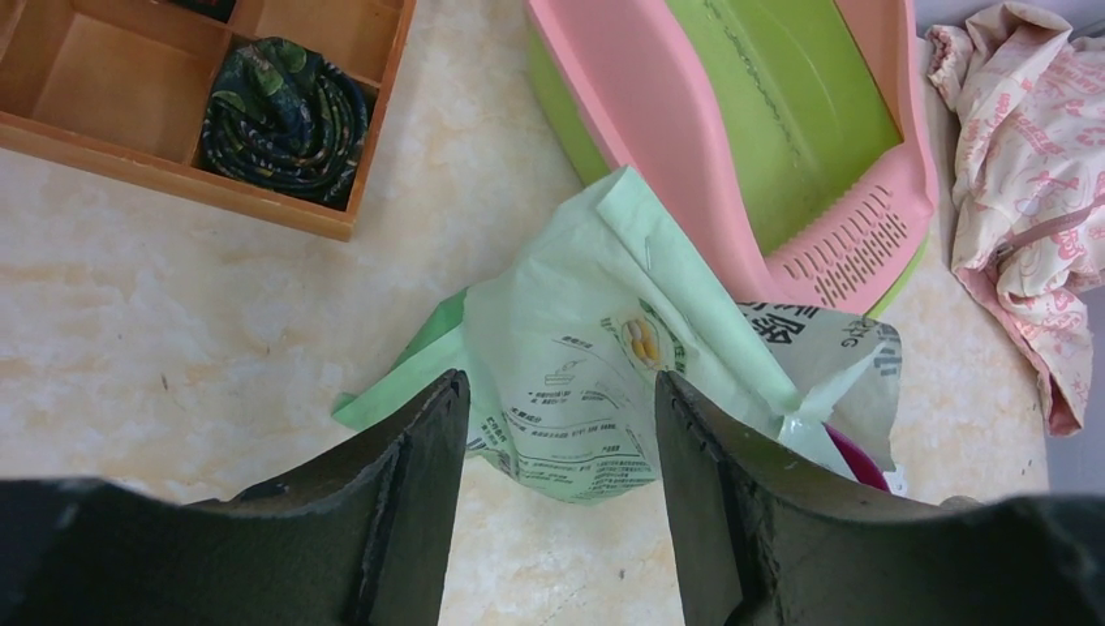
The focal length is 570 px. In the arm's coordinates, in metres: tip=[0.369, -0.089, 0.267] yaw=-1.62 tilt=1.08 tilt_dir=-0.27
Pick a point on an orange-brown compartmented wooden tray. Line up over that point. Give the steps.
Orange-brown compartmented wooden tray: at (108, 61)
Where the gripper would land: (417, 399)
Gap right in the picture: about -0.189 m
Gap up in the picture: about 0.190 m
Picture right, in the arm's axes = (cos(yaw), sin(yaw)) = (cos(-1.62), sin(-1.62)) = (-0.049, -0.999)
Picture up, in the arm's axes = (-sin(yaw), cos(yaw)) = (0.999, -0.049)
Move = gap right * picture right + gap up * picture up = -0.189 * (-0.049, -0.999) + 0.190 * (0.999, -0.049) = (0.199, 0.180) m
Target = tip + move = (0.369, -0.089) + (0.199, 0.180) = (0.568, 0.091) m
Distance to move = sqrt(0.199^2 + 0.180^2) = 0.268 m
Lined up before the move (within 0.02 m)? 0.268 >= 0.02, so no
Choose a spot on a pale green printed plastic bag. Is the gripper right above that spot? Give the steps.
Pale green printed plastic bag: at (607, 309)
Where the gripper would land: (417, 399)
Gap right in the picture: about 0.044 m
Gap up in the picture: about 0.034 m
Picture right, in the arm's axes = (cos(yaw), sin(yaw)) = (cos(-1.62), sin(-1.62)) = (-0.049, -0.999)
Picture up, in the arm's axes = (-sin(yaw), cos(yaw)) = (0.999, -0.049)
Move = gap right * picture right + gap up * picture up = 0.044 * (-0.049, -0.999) + 0.034 * (0.999, -0.049) = (0.032, -0.046) m
Target = tip + move = (0.369, -0.089) + (0.032, -0.046) = (0.401, -0.135) m
Distance to move = sqrt(0.032^2 + (-0.046)^2) = 0.056 m
Lined up (within 0.02 m)? 0.056 >= 0.02, so no
